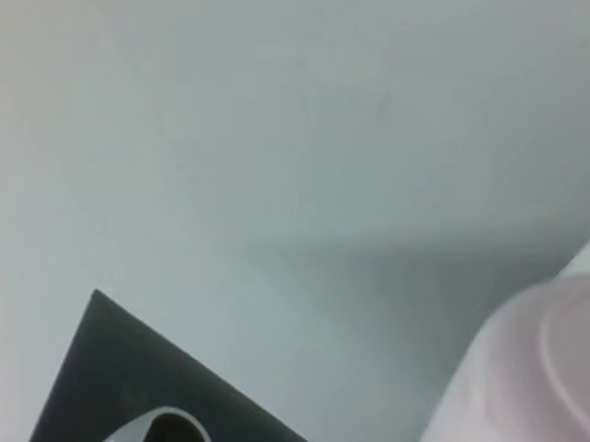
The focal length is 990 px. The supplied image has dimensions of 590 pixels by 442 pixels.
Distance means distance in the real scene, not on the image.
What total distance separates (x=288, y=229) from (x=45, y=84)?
12.71 inches

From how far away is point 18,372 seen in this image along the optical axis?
1.302m

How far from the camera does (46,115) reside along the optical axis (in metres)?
1.143

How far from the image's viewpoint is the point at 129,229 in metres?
1.192

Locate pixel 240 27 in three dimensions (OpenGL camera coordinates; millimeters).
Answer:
(-58, 208, -1081)

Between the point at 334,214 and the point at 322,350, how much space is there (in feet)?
0.639

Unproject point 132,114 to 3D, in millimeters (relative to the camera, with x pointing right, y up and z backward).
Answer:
(-184, 121, -1131)

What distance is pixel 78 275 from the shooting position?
4.023 feet

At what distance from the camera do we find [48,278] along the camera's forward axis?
48.59 inches

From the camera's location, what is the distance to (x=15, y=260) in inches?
48.34

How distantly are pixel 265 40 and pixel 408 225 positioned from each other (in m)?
0.275

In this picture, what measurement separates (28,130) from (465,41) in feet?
1.647

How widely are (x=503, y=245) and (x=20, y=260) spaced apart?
0.590 metres

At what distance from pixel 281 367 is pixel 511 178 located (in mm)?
376

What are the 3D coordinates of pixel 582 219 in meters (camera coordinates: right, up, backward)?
(0.332, 0.001, -1.165)

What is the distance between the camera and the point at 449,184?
3.780 feet

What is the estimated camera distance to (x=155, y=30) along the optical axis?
3.576 ft

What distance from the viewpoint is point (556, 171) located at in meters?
1.142
